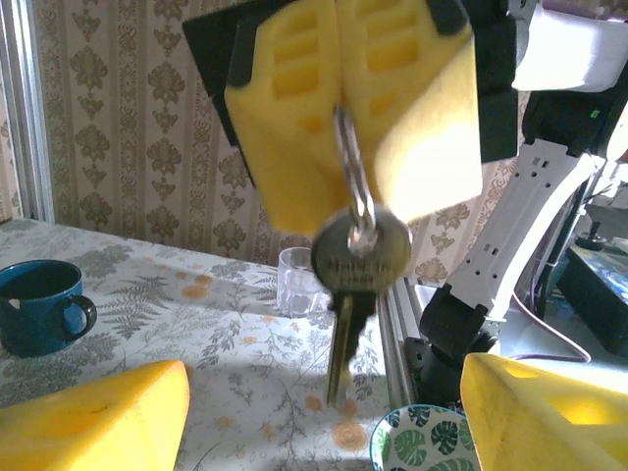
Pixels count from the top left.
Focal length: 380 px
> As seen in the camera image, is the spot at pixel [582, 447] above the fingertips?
No.
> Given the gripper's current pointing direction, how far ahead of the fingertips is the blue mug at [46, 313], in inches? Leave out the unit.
10.6
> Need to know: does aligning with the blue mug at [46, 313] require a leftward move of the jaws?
Yes.
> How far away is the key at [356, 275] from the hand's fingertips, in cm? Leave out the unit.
4.1
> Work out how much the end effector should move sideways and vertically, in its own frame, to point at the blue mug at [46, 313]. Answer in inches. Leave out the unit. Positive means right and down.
-11.9, 7.4
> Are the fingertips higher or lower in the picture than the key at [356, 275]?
Lower.
